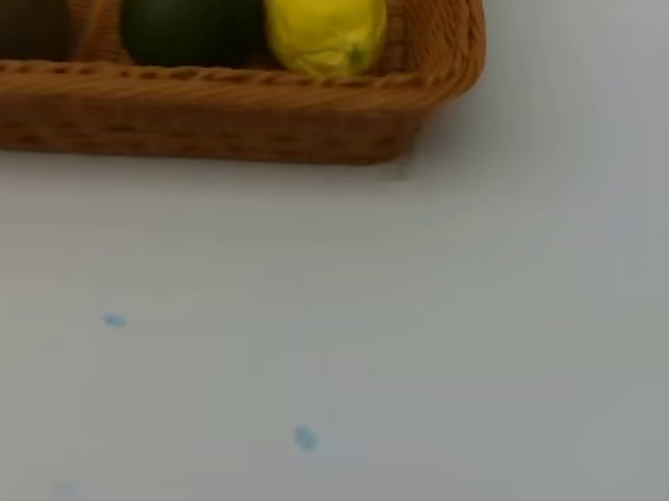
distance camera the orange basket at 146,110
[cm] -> 52.5 cm.
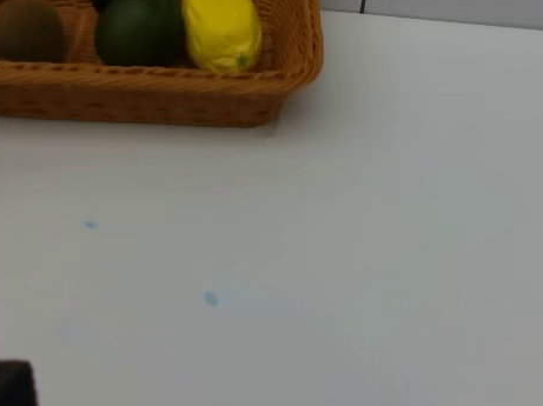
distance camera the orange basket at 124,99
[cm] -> 52.5 cm.
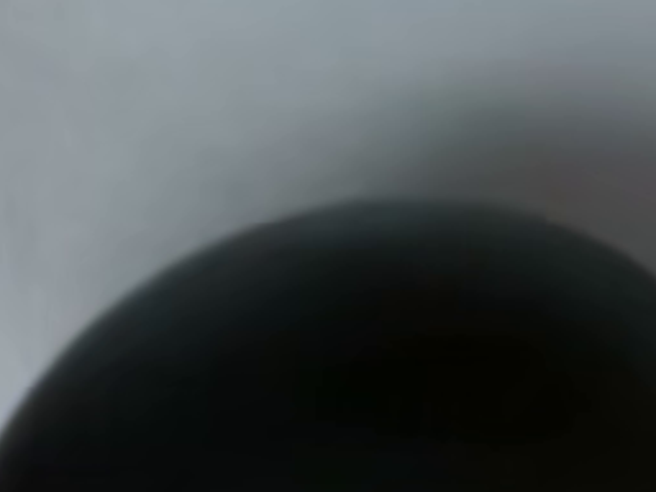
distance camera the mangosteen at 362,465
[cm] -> 8.8 cm.
